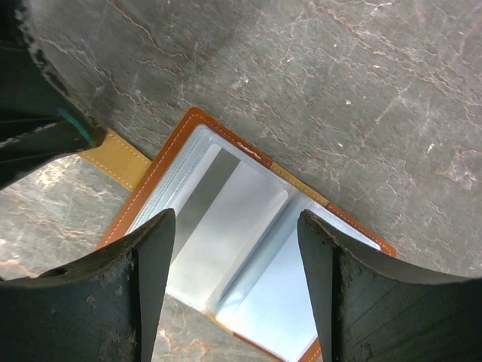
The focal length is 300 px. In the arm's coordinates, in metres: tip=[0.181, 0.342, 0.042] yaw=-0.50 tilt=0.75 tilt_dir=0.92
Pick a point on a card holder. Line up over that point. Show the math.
Card holder: at (236, 271)
Spot straight below the gripper: (229, 204)
Error right in the image ≈ 0.005 m
Error up in the image ≈ -0.045 m
Image right, in the arm's axes = (cos(yaw), sin(yaw)) = (cos(-0.50), sin(-0.50)) = (0.878, -0.479)
Image up, in the arm's axes = (-sin(yaw), cos(yaw)) = (0.479, 0.878)
Move = error right × image right + error up × image up = 0.005 × (0.878, -0.479) + (-0.045) × (0.479, 0.878) = (-0.017, -0.042) m
New position = tip + move = (0.181, 0.342) + (-0.017, -0.042) = (0.164, 0.300) m
Distance to move = √((-0.017)² + (-0.042)²) = 0.045 m
Lined up before the move (within 0.02 m)? 0.045 ≥ 0.02, so no
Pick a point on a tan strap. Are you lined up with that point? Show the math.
Tan strap: at (116, 157)
Spot straight below the gripper: (229, 204)
Error right in the image ≈ -0.063 m
Error up in the image ≈ 0.028 m
Image right, in the arm's axes = (cos(yaw), sin(yaw)) = (cos(-0.50), sin(-0.50)) = (0.878, -0.479)
Image up, in the arm's axes = (-sin(yaw), cos(yaw)) = (0.479, 0.878)
Move = error right × image right + error up × image up = -0.063 × (0.878, -0.479) + 0.028 × (0.479, 0.878) = (-0.042, 0.055) m
New position = tip + move = (0.181, 0.342) + (-0.042, 0.055) = (0.139, 0.397) m
Distance to move = √((-0.042)² + 0.055²) = 0.069 m
Lined up (within 0.02 m)? 0.069 ≥ 0.02, so no
